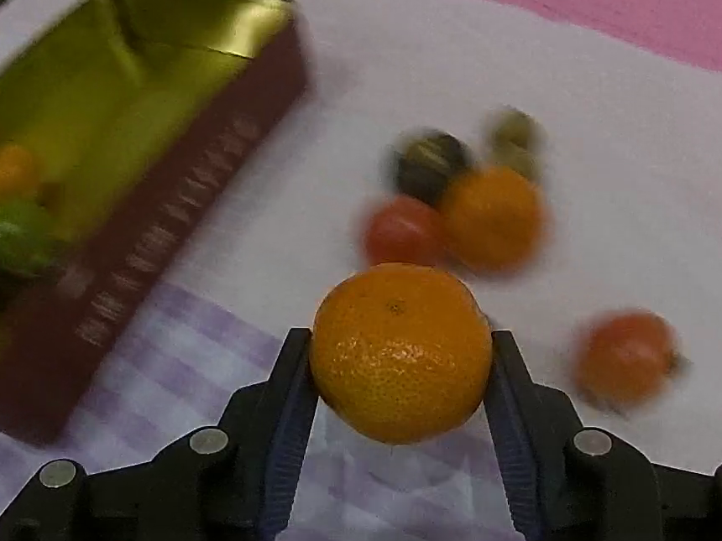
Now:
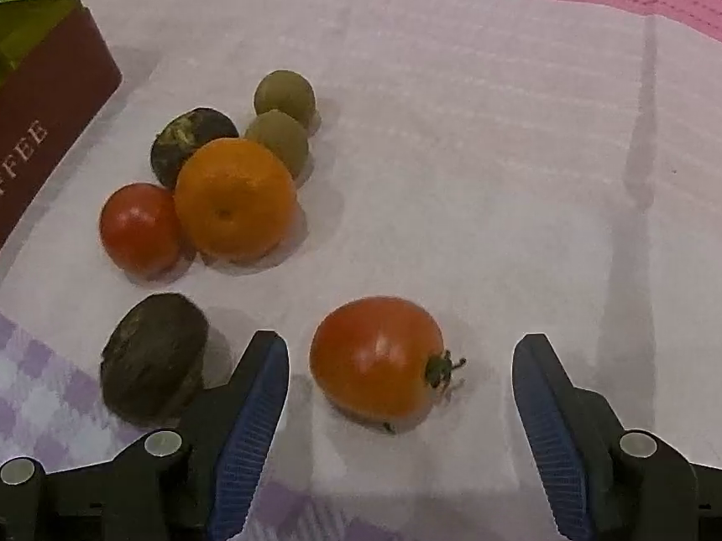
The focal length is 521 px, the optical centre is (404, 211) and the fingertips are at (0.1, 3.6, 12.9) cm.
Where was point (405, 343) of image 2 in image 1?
[655, 345]
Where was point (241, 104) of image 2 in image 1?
[464, 130]
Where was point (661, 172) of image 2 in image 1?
out of view
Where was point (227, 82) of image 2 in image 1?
[433, 104]
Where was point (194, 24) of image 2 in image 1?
[380, 40]
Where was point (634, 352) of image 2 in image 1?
out of view
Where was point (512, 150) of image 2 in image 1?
[689, 199]
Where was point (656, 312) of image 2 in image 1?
out of view
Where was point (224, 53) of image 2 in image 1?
[422, 74]
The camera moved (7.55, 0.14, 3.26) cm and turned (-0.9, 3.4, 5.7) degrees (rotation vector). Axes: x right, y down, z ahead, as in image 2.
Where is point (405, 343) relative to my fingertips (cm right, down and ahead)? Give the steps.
Match in image 1: (655, 345)
Lens distortion: too large to triangulate
Estimated depth ≈ 11.8 cm
Right of the camera = (x − centre x) × depth / focal length = (405 − 404) × 11.8 / 521 = 0.0 cm
Down from the camera = (y − centre y) × depth / focal length = (343 − 211) × 11.8 / 521 = 3.0 cm
Offset = (right, down, depth) − fingertips = (0.0, 3.0, 11.8) − (0.1, 3.6, 12.9) = (-0.1, -0.6, -1.1) cm
Is that point where the fingertips would close? yes
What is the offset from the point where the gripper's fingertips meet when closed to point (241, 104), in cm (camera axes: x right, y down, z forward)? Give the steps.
Match in image 1: (464, 130)
Lens distortion: small
With the camera's turn undone = (464, 130) rotated by (0.9, -3.4, -5.7) degrees = (424, 118)
Shift in x = 424 − 241 = 183 px
Pixels from centre = 424 − 404 = 20 px
Depth = (focal length × move right − pixels from centre × move ahead) / shift = (521 × 7.55 − 20 × 3.26) / 183 = (3933.55 − 65.2) / 183 = 3868.35 / 183 = 21.1 cm
Right of the camera ≈ -6.9 cm
Down from the camera ≈ -4.6 cm
Offset = (right, down, depth) − fingertips = (-6.9, -4.6, 21.1) − (0.1, 3.6, 12.9) = (-7.0, -8.2, 8.2) cm
Is that point where the fingertips would close? no
